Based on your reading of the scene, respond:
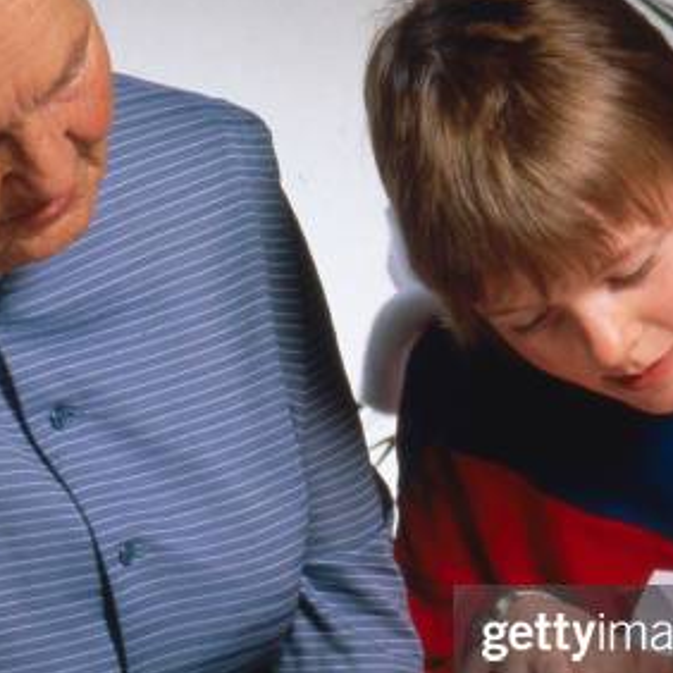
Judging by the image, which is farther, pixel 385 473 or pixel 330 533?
pixel 385 473

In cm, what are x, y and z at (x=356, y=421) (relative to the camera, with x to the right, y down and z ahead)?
(2, 7, 177)

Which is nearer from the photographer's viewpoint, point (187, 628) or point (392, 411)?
point (187, 628)

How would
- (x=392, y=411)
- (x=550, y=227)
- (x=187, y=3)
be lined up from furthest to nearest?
1. (x=187, y=3)
2. (x=392, y=411)
3. (x=550, y=227)

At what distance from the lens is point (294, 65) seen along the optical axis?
328cm

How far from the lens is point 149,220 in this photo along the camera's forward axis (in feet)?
5.58

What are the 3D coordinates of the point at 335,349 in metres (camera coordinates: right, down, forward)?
(0.00, 0.01, 1.77)

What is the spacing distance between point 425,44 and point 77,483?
41cm

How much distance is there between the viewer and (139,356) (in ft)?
5.45

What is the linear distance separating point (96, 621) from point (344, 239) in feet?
5.96

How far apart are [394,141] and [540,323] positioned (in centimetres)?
18

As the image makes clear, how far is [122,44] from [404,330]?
1.47m

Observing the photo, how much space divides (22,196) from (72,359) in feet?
0.55

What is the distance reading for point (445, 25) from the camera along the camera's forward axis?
5.48 ft

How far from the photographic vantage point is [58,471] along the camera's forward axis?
1576 millimetres

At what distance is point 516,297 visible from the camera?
1.58 meters

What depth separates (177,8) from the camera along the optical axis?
10.6 feet

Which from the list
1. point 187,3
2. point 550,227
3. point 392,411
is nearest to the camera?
point 550,227

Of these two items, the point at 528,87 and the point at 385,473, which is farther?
the point at 385,473

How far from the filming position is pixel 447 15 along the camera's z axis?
5.52ft

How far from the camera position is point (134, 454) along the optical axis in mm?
1618

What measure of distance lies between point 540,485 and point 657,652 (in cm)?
33

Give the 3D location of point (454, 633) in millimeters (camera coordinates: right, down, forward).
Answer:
(91, 228, 1732)
